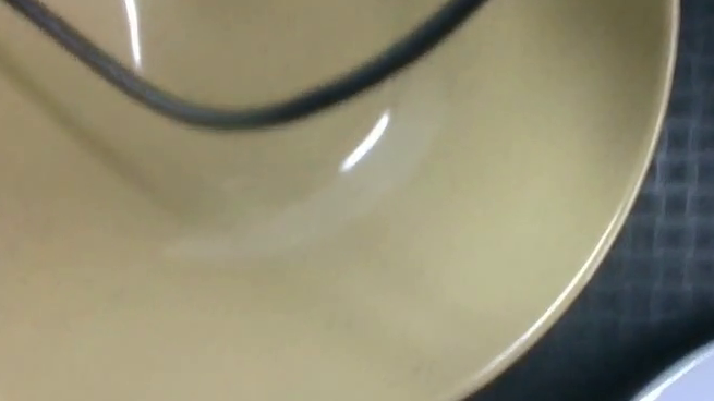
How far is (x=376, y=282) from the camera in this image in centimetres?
29.4

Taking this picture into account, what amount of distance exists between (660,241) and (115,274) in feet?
0.572

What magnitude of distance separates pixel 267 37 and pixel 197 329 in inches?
3.96

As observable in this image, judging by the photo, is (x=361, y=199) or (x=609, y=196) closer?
(x=609, y=196)

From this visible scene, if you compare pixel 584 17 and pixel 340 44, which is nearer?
pixel 584 17

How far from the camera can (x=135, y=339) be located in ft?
0.928

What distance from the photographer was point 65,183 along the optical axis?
1.027 feet

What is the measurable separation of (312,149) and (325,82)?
22 millimetres

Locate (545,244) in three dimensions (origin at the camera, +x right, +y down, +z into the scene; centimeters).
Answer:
(5.0, 1.2, 26.1)

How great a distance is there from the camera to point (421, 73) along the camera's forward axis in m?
0.322

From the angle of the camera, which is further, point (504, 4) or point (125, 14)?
point (125, 14)

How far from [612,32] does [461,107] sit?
0.062 m

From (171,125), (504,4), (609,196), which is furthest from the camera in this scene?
(171,125)

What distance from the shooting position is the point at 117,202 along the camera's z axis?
0.317 metres

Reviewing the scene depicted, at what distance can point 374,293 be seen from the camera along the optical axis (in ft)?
0.954

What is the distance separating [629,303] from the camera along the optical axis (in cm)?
32.6

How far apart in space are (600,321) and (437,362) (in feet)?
0.292

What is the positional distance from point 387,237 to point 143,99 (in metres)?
0.092

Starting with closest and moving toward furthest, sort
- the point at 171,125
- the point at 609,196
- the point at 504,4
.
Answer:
the point at 609,196
the point at 504,4
the point at 171,125

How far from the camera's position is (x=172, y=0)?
1.090 feet

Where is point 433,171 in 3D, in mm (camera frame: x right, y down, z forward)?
(24, -9, 308)

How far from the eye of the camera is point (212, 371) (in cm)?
27.6

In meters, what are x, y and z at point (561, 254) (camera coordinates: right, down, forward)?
(0.054, 0.014, 0.255)
